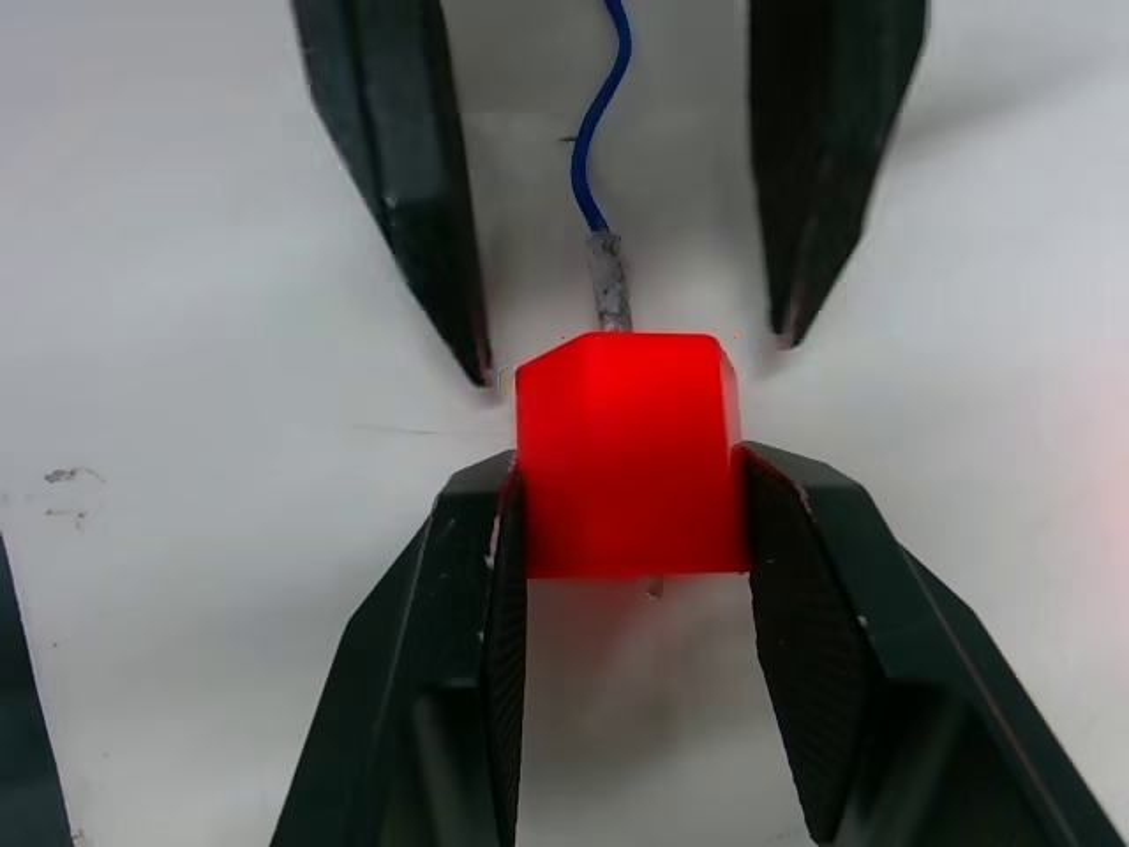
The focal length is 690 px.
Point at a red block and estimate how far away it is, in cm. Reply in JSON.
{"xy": [628, 415], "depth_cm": 8.6}
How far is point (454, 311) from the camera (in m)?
0.095
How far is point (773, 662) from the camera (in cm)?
8.4
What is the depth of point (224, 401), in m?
0.107
